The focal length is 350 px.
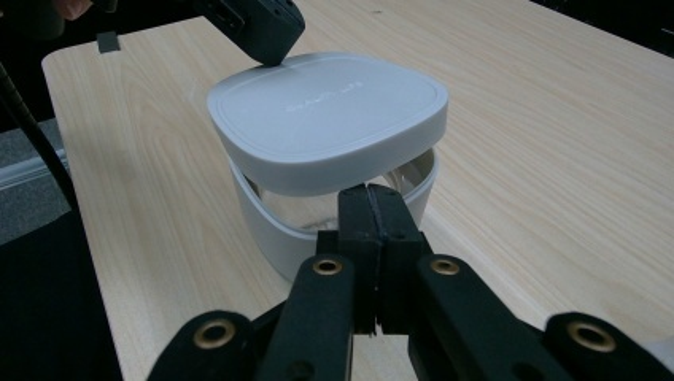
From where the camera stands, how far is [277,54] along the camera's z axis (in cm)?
14.5

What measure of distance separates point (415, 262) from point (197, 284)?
0.171 meters

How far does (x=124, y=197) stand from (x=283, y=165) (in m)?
0.213

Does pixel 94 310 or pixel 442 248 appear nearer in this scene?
pixel 442 248

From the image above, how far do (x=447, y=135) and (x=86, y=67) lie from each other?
14.48 inches

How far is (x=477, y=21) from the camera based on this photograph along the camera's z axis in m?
0.445

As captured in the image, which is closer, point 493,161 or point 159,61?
point 493,161

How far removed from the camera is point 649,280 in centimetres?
21.3

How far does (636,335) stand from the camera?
0.627ft

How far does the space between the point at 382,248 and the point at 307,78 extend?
0.274 ft

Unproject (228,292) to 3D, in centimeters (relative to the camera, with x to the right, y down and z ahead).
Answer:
(-6.4, 6.1, 20.3)

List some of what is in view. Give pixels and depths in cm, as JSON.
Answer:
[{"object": "lid", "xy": [325, 111], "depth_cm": 10.3}]

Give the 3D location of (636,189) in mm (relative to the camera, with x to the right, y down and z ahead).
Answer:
(229, 0, 262)

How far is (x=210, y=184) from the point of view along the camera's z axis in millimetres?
257

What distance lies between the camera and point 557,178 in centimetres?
26.7

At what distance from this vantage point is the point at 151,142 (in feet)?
0.940

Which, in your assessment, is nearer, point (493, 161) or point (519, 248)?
point (519, 248)

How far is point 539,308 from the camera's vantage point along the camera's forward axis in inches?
7.87
